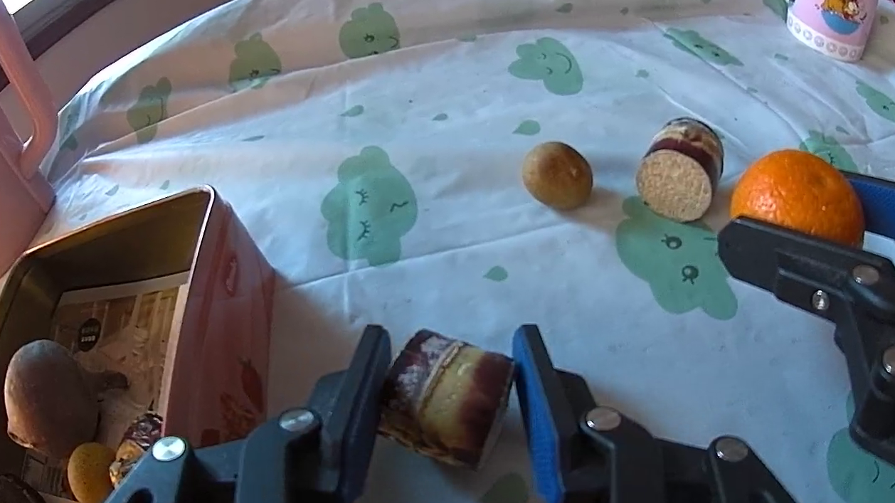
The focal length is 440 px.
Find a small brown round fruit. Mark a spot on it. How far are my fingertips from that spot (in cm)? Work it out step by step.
Where the fingertips would meet: pixel (450, 341), depth ≈ 13.1 cm
Small brown round fruit: pixel (555, 173), depth ≈ 16.3 cm
Ahead = object depth − fingertip depth = 16.3 − 13.1 = 3.2 cm
Right of the fingertips ≈ 4.1 cm
Down from the fingertips ≈ -5.6 cm
Straight-line distance = √(ahead² + right² + down²) = √(3.2² + 4.1² + (-5.6)²) = 7.6 cm
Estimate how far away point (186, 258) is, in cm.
17.3
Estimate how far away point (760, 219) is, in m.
0.096
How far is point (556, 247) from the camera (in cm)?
16.2
